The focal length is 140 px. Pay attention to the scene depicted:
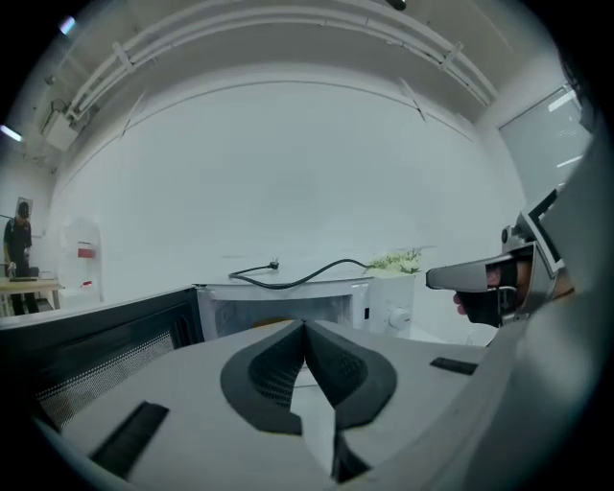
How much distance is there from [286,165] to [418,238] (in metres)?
0.809

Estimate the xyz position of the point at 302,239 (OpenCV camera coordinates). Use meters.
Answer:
(-0.019, -0.025, 0.632)

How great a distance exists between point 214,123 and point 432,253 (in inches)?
59.70

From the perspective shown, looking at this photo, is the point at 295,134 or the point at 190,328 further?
the point at 295,134

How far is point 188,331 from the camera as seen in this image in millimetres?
191

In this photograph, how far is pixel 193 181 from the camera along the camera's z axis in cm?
59.8

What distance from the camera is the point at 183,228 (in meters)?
0.582

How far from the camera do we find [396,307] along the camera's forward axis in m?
0.266

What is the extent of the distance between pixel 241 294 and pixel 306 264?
0.384 meters

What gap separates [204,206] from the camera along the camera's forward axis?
1.963 feet

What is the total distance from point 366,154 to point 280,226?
619 millimetres

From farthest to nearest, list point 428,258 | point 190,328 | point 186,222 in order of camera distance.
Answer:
point 428,258 > point 186,222 > point 190,328

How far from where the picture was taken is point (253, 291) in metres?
0.265

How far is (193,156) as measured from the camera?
60.3 centimetres

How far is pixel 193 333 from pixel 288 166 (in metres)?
0.714

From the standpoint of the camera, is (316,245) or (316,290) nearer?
(316,290)

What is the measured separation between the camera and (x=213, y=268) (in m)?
0.587

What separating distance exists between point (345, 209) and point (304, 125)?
53.9 centimetres

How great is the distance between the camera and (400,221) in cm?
69.0

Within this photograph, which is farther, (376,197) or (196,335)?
(376,197)

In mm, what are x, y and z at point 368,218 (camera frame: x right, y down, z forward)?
(302, -132, 670)

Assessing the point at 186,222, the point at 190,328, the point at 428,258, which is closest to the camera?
the point at 190,328

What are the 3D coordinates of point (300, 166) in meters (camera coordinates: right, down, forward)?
(-0.031, -0.383, 0.653)
